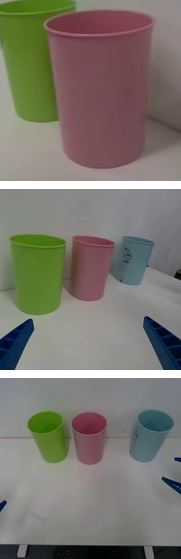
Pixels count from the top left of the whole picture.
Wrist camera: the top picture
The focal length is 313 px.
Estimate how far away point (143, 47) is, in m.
0.43
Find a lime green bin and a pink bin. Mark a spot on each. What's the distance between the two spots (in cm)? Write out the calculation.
Lime green bin: pixel (32, 58), depth ≈ 58.3 cm
Pink bin: pixel (102, 90), depth ≈ 44.0 cm
Offset in the image plane ≈ 15.0 cm
Depth offset = 58.3 - 44.0 = 14.3 cm
Total distance = √(offset in the image plane² + depth offset²) = √(15.0² + 14.3²) = 20.7 cm
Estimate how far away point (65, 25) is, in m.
0.51
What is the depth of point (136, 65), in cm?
43.6
